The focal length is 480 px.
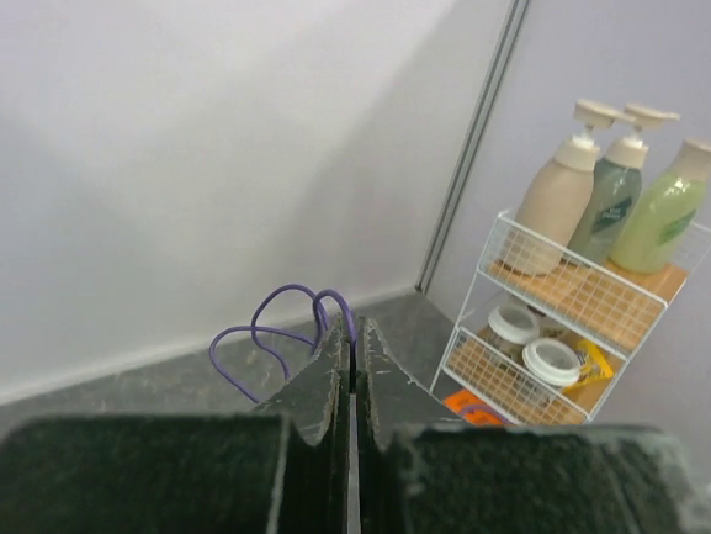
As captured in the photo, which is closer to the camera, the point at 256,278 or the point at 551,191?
the point at 551,191

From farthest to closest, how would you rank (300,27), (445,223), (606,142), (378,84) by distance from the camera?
(445,223), (378,84), (300,27), (606,142)

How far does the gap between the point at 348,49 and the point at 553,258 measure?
47.6 cm

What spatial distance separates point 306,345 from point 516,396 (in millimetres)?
485

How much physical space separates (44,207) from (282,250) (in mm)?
410

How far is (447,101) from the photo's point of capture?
3.219 feet

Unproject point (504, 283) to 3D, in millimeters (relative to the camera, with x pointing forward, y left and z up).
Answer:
(583, -181, -19)

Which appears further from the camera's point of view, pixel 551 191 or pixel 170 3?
pixel 170 3

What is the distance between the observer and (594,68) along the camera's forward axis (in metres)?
0.825

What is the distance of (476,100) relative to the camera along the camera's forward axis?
40.43 inches

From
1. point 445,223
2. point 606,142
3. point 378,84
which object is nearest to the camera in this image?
point 606,142

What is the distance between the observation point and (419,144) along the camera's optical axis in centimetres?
100.7

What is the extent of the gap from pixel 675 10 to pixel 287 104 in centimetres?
60.6

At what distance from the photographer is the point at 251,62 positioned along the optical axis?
71.1 centimetres

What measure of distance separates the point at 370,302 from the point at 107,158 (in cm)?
66.6

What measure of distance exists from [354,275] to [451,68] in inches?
19.17

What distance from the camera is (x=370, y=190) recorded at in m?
1.002

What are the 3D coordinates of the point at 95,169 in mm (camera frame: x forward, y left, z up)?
(671, 362, 135)

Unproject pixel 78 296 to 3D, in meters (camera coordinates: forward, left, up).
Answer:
(0.762, 0.438, -0.047)

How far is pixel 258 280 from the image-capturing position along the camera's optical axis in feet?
3.143

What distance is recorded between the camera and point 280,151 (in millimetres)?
825

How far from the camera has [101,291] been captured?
77.9 cm

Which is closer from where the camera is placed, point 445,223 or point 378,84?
point 378,84
